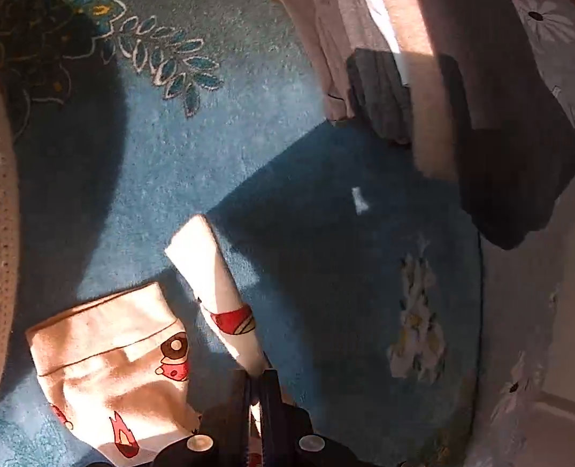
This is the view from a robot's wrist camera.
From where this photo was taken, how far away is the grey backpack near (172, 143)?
I don't see a grey backpack.
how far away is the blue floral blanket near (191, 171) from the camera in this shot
25.2cm
